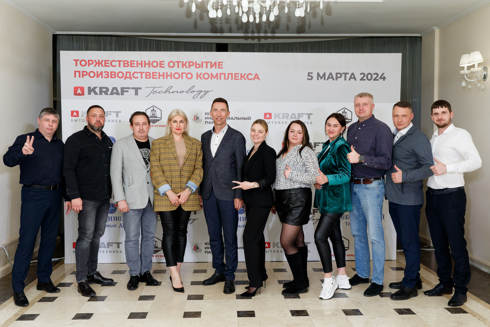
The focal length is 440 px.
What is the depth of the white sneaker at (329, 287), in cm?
412.4
